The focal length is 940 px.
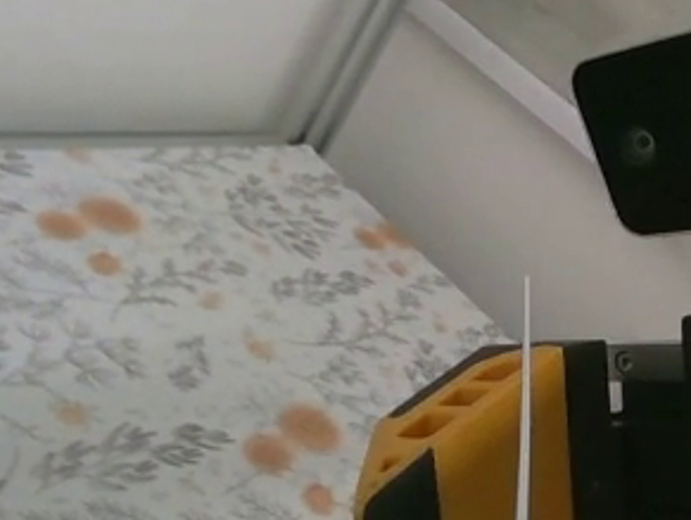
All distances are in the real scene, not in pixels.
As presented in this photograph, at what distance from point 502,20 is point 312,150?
21.3 cm

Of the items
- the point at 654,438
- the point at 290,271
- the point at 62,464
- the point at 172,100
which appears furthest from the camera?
the point at 172,100

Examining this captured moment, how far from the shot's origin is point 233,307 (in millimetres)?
628

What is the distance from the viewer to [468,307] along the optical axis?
77.8 centimetres

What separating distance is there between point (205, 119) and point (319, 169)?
11.5 centimetres

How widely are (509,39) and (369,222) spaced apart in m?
0.218

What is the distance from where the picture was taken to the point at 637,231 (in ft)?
0.653

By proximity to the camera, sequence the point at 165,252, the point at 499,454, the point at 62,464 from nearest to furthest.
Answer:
the point at 499,454 → the point at 62,464 → the point at 165,252

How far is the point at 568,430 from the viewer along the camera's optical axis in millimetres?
189

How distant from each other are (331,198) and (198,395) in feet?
1.027

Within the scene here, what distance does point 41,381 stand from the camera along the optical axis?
0.502 metres

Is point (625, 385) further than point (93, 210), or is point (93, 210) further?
point (93, 210)

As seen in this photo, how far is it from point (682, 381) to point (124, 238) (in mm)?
489

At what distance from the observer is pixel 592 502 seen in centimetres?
19.3

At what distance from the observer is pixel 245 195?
756 mm

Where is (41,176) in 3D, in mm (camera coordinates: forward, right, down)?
(649, -194, -53)

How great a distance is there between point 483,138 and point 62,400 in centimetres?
51.1

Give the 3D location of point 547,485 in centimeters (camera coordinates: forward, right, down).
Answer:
(18.3, 4.1, 4.5)

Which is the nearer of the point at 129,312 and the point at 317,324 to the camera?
the point at 129,312

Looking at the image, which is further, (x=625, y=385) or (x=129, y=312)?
(x=129, y=312)

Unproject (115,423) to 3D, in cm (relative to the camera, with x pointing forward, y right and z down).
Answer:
(50.0, -11.6, 8.5)

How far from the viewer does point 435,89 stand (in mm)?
912

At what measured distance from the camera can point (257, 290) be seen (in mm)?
657
